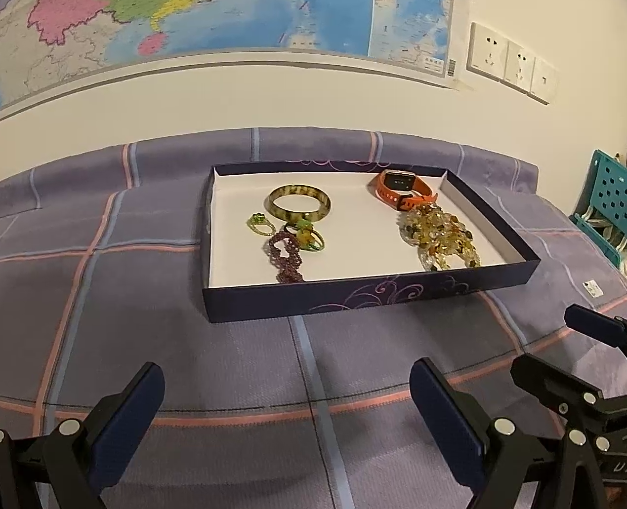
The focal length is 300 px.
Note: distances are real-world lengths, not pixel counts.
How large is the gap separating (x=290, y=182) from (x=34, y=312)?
11.19 inches

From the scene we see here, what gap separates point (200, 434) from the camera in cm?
12.7

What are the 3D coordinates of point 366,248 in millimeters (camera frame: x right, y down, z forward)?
(47, -5, 262)

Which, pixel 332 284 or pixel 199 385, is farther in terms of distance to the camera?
pixel 332 284

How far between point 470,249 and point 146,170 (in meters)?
0.389

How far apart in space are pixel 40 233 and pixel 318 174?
1.072ft

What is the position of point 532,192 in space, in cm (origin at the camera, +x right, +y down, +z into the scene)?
(48.9, -14.6, 53.4)

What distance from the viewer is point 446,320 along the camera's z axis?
0.682 ft

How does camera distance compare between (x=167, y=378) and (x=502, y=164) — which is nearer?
(x=167, y=378)

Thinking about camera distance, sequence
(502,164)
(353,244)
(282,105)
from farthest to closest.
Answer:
(502,164), (282,105), (353,244)

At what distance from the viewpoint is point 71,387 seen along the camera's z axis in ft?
0.416

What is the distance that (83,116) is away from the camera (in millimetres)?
291

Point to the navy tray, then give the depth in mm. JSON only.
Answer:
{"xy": [363, 296], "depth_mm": 200}

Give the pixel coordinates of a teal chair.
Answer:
[615, 200]

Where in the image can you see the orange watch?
(403, 188)

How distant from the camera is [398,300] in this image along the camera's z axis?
0.698 ft

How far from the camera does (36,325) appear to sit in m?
0.152

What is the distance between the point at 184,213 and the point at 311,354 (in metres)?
0.194

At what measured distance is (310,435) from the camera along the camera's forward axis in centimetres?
13.6

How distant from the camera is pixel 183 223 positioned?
26.7cm
